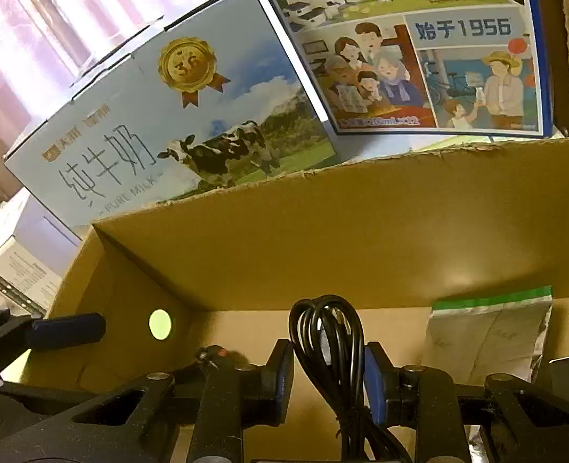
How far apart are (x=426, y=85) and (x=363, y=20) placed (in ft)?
0.257

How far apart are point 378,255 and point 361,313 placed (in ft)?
0.228

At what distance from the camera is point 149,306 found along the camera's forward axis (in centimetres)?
30.3

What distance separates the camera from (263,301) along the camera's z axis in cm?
29.6

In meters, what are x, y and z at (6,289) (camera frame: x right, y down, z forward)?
(-0.353, 0.065, 0.409)

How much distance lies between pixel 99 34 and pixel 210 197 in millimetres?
1215

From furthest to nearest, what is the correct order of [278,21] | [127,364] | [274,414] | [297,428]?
[278,21], [127,364], [297,428], [274,414]

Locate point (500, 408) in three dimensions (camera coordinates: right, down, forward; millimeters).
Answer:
(44, 37, 68)

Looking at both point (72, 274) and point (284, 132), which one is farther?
point (284, 132)

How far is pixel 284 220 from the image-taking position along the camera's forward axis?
0.692ft

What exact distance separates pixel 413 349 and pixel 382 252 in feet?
0.238

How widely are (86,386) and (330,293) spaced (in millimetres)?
182

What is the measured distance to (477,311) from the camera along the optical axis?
0.692ft

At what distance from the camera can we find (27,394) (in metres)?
0.121

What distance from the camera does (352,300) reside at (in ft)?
0.859

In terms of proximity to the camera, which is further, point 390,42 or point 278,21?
point 278,21

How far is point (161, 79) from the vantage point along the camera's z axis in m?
0.292

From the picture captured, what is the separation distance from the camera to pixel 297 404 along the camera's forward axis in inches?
9.76

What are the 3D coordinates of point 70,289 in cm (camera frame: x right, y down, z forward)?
(-14.7, 3.7, 24.2)

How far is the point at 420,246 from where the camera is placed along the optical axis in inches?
7.87

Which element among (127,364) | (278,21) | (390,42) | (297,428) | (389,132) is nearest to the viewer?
(297,428)

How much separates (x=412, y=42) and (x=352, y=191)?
18.6 centimetres

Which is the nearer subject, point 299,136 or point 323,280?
point 323,280
